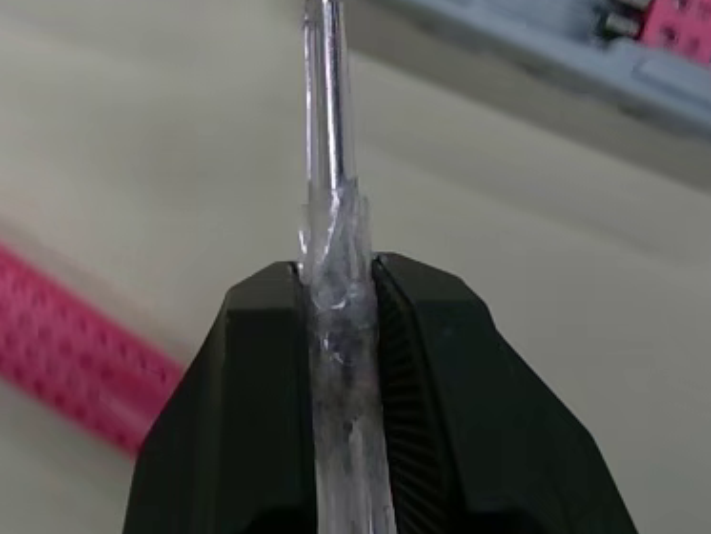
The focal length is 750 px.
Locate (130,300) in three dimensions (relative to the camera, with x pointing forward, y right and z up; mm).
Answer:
(156, -48, -7)

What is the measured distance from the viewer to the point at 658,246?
168 mm

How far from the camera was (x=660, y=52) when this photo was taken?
0.497ft

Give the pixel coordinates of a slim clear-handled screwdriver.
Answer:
(321, 63)

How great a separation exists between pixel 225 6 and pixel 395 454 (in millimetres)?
106

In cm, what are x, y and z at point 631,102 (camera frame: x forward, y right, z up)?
(15.7, 5.6, 3.4)

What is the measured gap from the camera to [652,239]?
0.168m

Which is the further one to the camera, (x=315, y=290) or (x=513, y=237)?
(x=513, y=237)

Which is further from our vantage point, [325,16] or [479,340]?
[325,16]

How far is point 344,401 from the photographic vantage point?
0.090 meters

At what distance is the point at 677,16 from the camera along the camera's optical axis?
0.153 meters

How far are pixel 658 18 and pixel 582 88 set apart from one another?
0.020 metres

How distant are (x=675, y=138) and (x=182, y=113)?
0.345 ft

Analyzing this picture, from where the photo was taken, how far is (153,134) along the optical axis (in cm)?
15.3

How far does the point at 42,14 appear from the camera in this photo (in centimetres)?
14.7

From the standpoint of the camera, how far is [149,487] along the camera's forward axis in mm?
63

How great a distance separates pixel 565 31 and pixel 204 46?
7.4 cm

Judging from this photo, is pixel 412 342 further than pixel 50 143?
No
